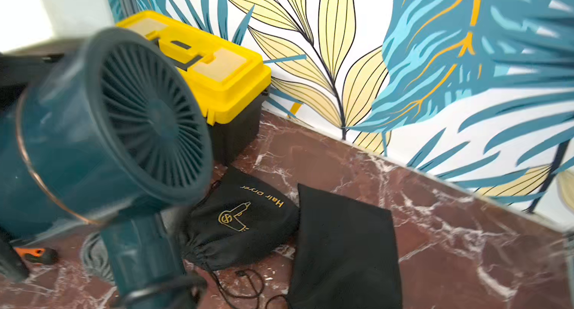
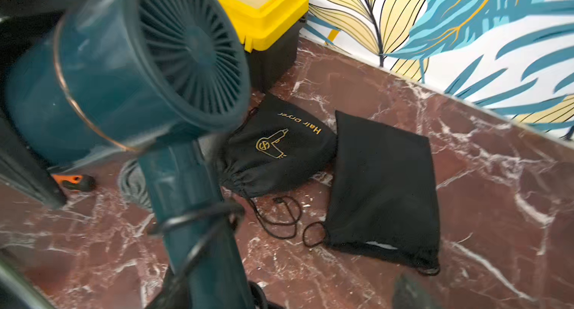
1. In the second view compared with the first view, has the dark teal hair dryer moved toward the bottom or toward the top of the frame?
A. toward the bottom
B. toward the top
B. toward the top
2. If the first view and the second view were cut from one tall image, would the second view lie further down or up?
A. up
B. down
B. down
